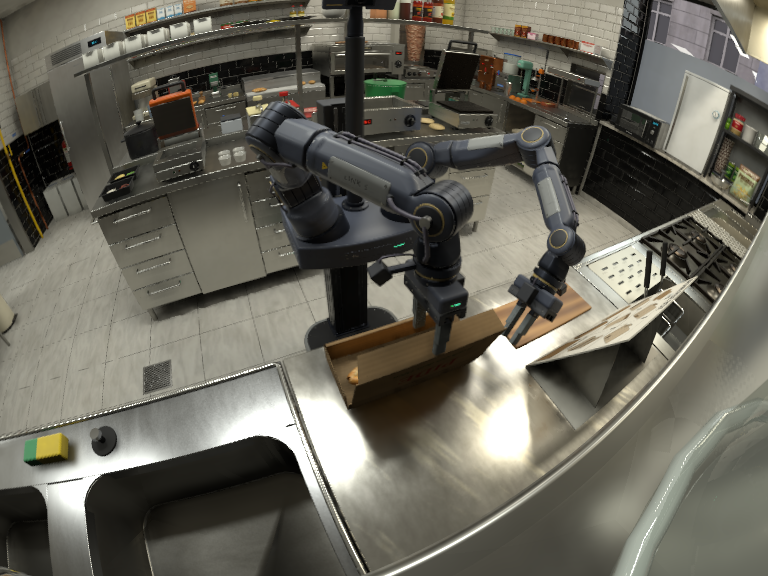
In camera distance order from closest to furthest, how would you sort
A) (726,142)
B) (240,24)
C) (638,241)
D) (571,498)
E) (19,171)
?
(571,498) < (638,241) < (240,24) < (726,142) < (19,171)

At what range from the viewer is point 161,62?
2.83 m

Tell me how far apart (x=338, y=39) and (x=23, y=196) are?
4410 millimetres

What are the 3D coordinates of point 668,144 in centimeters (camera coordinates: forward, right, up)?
(226.7, 271.7, 137.1)

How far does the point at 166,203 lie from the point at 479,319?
1650 millimetres

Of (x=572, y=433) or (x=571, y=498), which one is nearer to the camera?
(x=571, y=498)

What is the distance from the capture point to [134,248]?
1532 millimetres

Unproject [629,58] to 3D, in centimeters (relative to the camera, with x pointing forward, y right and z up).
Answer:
(243.2, 265.8, 248.5)

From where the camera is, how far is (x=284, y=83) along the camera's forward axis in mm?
3328

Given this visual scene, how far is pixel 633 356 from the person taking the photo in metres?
0.74

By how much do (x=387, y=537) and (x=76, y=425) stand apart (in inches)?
29.34

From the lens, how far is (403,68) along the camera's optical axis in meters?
3.52

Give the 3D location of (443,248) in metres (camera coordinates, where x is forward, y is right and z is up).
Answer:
(0.430, 0.076, 0.050)

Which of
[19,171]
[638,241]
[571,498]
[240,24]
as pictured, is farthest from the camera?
[19,171]

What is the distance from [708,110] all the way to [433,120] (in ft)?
8.51

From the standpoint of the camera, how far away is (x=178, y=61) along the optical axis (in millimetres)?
2930

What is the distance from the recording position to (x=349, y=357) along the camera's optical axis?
742 millimetres

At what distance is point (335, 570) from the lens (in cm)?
58.6

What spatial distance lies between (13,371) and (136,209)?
1832mm

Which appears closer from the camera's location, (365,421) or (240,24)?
(365,421)

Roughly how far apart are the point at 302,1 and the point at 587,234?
13.776 ft

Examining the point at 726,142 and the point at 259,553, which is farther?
the point at 726,142

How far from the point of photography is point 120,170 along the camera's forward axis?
158.0 centimetres
